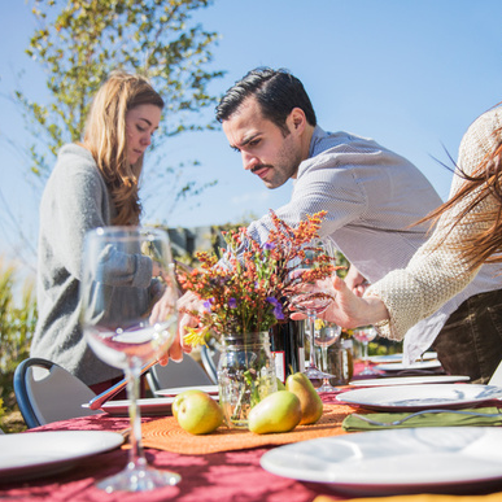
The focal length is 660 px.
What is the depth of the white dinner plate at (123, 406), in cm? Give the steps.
Edge pixels: (101, 409), (171, 405)
Physical size ≈ 17.3 cm
Size in pixels = √((171 - 101)² + (409 - 405)²) = 70 px
Distance = focal length · physical size / size in pixels = 660 · 17.3 / 70 = 163.1 cm
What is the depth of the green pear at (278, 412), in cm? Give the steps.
Edge pixels: (248, 414), (302, 414)
Physical size ≈ 9.3 cm
Size in pixels = 302 - 248 = 54 px
Distance = focal length · physical size / size in pixels = 660 · 9.3 / 54 = 113.7 cm
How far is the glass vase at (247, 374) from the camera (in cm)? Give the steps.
Edge pixels: (238, 334), (246, 428)
Physical size ≈ 18.9 cm
Size in pixels = √((246 - 238)² + (428 - 334)²) = 94 px
Distance = focal length · physical size / size in pixels = 660 · 18.9 / 94 = 132.7 cm
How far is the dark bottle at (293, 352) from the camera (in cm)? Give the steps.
Edge pixels: (281, 321), (284, 381)
Physical size ≈ 15.0 cm
Size in pixels = √((284 - 281)² + (381 - 321)²) = 60 px
Distance = focal length · physical size / size in pixels = 660 · 15.0 / 60 = 165.0 cm
